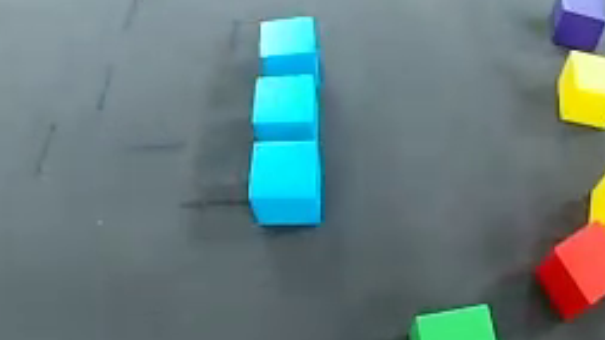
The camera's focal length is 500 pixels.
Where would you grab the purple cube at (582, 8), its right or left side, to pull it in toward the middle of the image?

Left.

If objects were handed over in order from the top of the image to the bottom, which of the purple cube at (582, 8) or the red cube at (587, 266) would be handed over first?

The purple cube.

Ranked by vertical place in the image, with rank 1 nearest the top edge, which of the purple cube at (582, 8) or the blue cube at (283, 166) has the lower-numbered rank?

The purple cube.

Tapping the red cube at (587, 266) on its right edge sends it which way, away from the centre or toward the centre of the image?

Toward the centre.

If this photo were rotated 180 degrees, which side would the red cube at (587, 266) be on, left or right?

Left.

